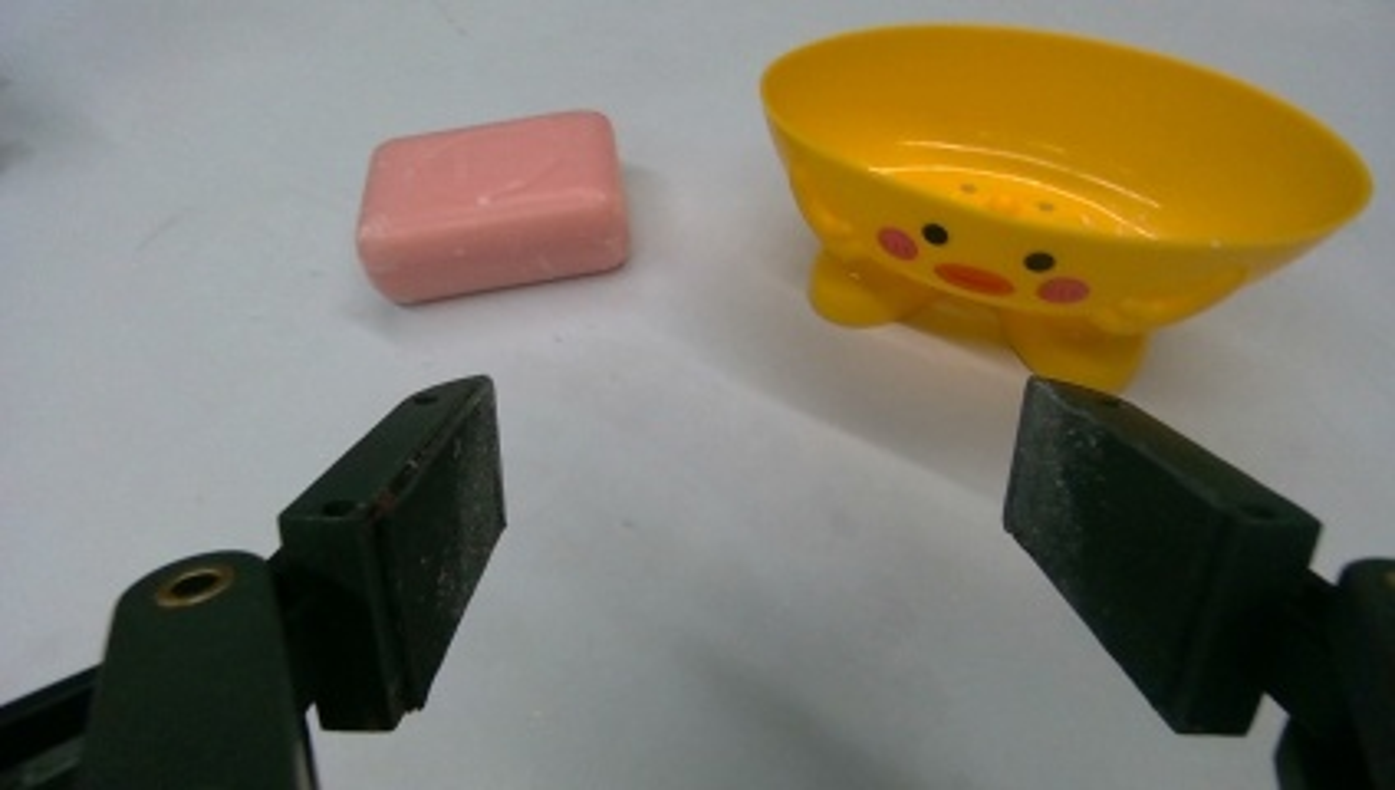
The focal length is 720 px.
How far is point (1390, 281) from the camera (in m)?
0.200
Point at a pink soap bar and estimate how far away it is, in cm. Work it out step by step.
Pixel: (491, 212)
Edge pixels: (358, 228), (621, 184)
Size in the image = sqrt((621 - 358)^2 + (228 - 184)^2) = 267 px
True size: about 7.5 cm
Depth = focal length * true size / size in the image = 720 * 7.5 / 267 = 20.2 cm
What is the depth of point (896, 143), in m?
0.198
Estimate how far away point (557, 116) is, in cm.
22.5
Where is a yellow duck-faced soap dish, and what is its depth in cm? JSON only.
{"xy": [1054, 176], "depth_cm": 18.9}
